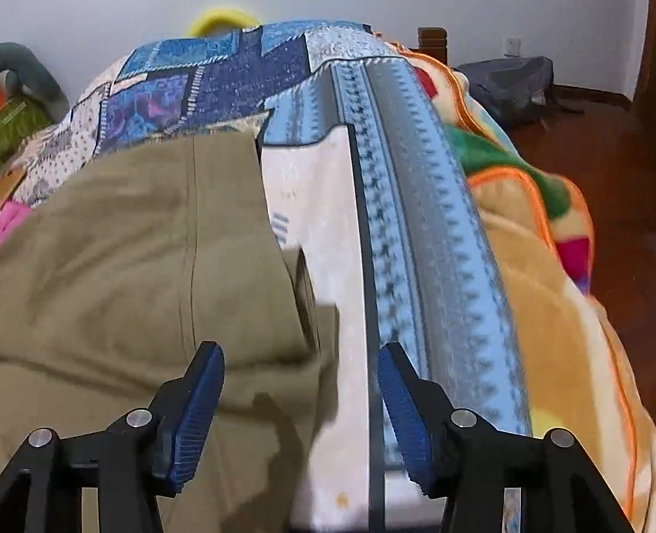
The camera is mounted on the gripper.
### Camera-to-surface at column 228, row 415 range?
about 16.1 cm

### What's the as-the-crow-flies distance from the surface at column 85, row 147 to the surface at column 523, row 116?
about 147.0 cm

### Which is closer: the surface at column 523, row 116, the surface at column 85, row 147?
the surface at column 85, row 147

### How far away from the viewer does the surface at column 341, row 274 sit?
about 23.4 cm

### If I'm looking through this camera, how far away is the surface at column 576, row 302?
about 18.7 cm

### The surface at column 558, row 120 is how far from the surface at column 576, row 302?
about 159.0 cm

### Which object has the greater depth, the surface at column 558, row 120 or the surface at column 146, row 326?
the surface at column 558, row 120

